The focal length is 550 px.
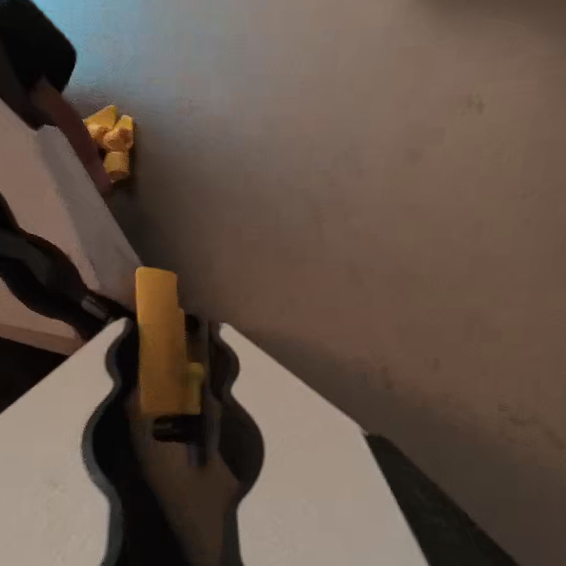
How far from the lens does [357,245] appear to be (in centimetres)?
14.5

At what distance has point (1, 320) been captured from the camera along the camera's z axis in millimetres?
145

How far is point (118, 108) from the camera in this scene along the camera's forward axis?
20.1 cm

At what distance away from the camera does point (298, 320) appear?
148 mm

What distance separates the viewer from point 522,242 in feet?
0.416

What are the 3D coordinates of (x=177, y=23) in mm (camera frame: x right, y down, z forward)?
(-37, -81, 193)

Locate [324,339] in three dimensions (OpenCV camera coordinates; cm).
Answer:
(0.9, 1.6, 14.3)

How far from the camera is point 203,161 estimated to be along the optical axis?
176mm

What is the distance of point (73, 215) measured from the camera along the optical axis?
14.3cm

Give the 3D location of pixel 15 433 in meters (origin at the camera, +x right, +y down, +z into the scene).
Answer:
(-0.046, 0.026, 0.085)

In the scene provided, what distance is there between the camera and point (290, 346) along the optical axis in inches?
5.80

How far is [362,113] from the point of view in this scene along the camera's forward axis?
0.151 meters
